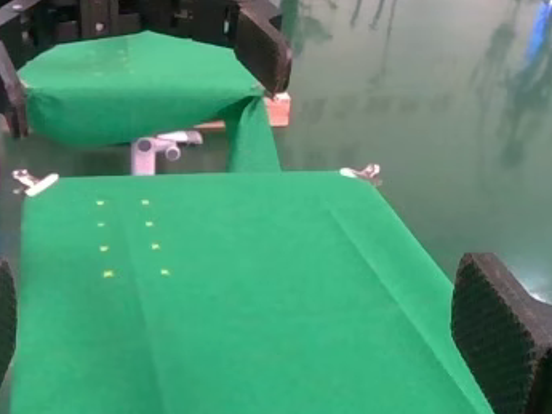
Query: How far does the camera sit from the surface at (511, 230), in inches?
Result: around 89.3 in
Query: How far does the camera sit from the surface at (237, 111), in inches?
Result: around 63.2 in
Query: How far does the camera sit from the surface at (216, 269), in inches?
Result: around 36.9 in
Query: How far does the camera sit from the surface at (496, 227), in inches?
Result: around 89.6 in
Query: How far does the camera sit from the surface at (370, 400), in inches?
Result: around 29.8 in
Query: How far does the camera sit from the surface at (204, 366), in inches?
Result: around 30.5 in
